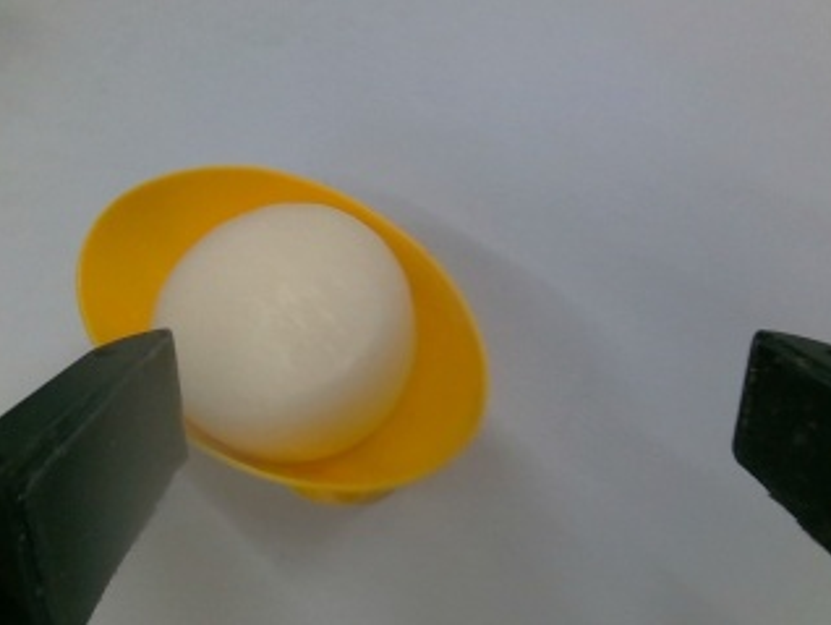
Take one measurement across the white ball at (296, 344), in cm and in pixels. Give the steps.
True size ≈ 6.7 cm
Edge pixels: (248, 213), (335, 451)
Size in the image = √((335 − 248)² + (451 − 213)²) = 253 px
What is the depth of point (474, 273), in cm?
20.6
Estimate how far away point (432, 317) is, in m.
0.148
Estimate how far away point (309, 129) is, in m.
0.252
